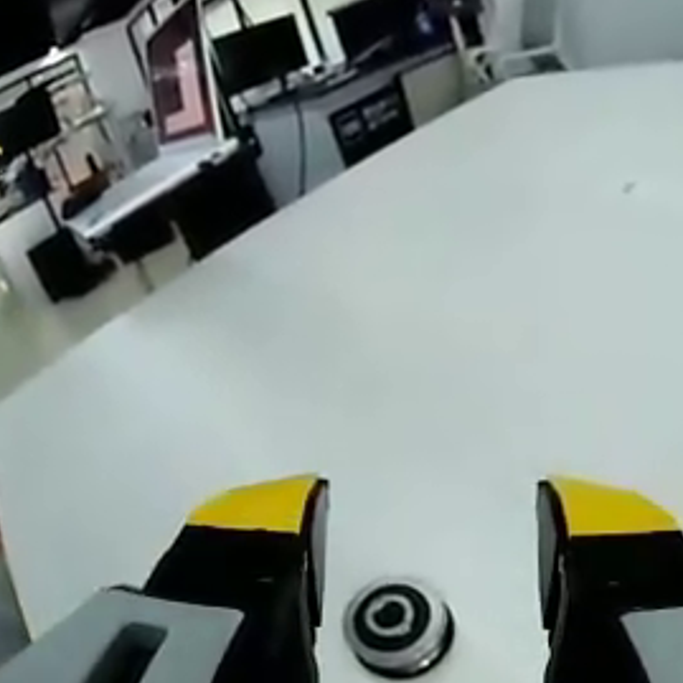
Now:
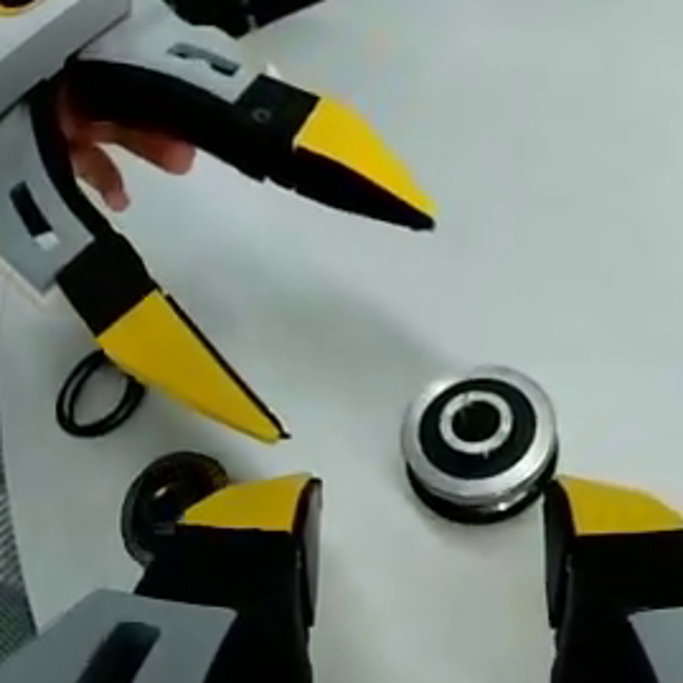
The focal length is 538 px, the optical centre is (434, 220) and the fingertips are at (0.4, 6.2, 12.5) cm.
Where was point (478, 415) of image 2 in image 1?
[391, 611]
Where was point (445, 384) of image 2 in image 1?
[369, 591]
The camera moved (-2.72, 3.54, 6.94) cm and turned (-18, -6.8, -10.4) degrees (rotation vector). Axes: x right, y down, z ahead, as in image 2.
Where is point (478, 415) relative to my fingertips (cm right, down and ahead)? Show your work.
In image 1: (391, 611)
Lens distortion: too large to triangulate
Estimated depth ≈ 13.6 cm
Right of the camera ≈ 1.2 cm
Down from the camera ≈ 5.2 cm
From the fingertips = (right, down, depth) - fingertips = (1.2, 5.2, 13.6) - (0.4, 6.2, 12.5) = (0.8, -1.0, 1.1) cm
Would the fingertips close on that exact spot? maybe
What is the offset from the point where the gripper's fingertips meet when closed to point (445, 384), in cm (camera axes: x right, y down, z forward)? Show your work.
In image 1: (369, 591)
Lens distortion: too large to triangulate
Estimated depth ≈ 14.7 cm
Right of the camera = (x - centre x) × depth / focal length = (445 - 434) × 14.7 / 538 = 0.3 cm
Down from the camera = (y - centre y) × depth / focal length = (384 - 220) × 14.7 / 538 = 4.5 cm
From the fingertips = (right, down, depth) - fingertips = (0.3, 4.5, 14.7) - (0.4, 6.2, 12.5) = (-0.1, -1.7, 2.2) cm
Would the fingertips close on that exact spot? no
